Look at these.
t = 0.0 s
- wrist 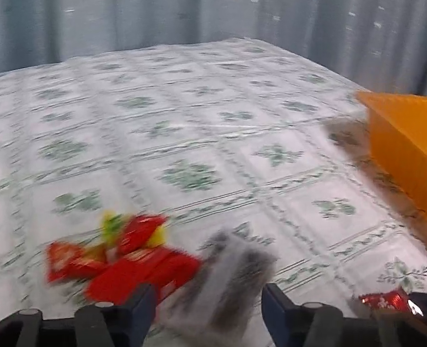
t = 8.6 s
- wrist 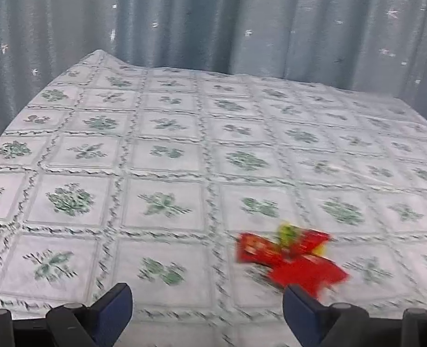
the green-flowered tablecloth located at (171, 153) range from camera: 42.7 cm
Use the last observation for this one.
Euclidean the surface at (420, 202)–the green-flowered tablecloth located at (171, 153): 34.5 cm
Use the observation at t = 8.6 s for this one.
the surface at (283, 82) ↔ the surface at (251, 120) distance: 25.1 cm
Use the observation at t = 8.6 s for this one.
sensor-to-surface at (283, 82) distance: 74.3 cm
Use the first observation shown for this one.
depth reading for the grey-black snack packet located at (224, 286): 19.1 cm
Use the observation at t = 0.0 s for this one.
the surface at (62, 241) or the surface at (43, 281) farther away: the surface at (62, 241)
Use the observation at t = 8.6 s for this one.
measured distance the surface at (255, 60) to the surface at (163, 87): 23.7 cm
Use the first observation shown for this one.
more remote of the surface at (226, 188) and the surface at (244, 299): the surface at (226, 188)
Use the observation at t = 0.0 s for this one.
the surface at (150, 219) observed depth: 22.3 cm
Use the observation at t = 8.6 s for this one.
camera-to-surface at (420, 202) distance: 41.8 cm
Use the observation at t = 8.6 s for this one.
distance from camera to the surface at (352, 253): 32.8 cm
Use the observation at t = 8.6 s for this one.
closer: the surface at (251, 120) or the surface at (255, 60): the surface at (251, 120)
